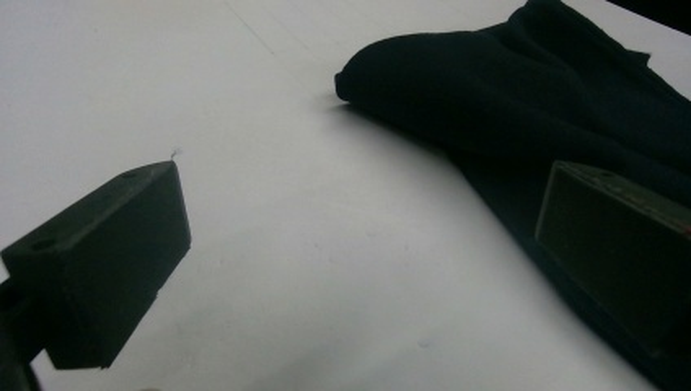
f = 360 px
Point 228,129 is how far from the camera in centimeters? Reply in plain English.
Around 20.6 cm.
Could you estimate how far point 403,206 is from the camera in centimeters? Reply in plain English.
It's 18.5 cm away.
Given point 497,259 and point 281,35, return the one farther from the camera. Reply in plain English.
point 281,35
